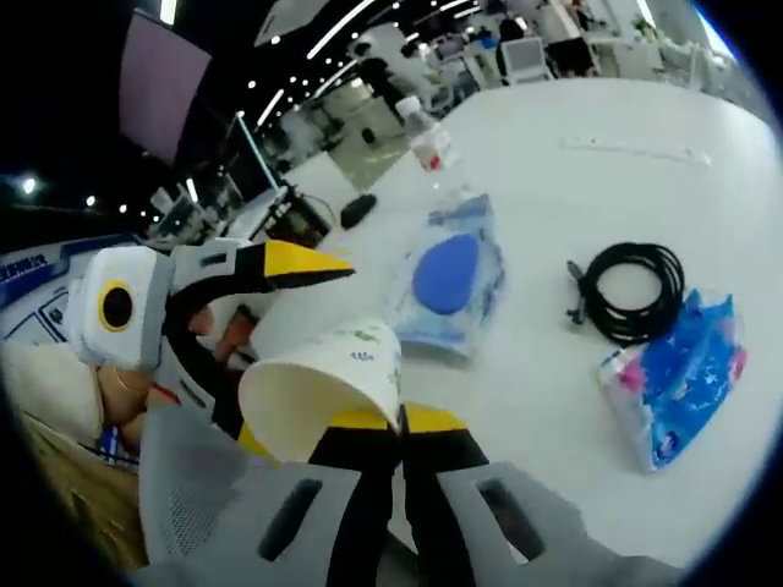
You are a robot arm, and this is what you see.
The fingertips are 9 centimeters off the table.
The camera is 21 centimeters above the table.
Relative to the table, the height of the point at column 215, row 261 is 19 centimeters.
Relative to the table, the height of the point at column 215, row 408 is 15 centimeters.
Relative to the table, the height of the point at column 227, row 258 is 19 centimeters.
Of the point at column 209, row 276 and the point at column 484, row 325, the point at column 484, row 325 is lower.
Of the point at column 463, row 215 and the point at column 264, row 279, the point at column 264, row 279 is higher.
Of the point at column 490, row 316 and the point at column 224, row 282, the point at column 224, row 282 is higher.
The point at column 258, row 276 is 17 centimeters above the table.
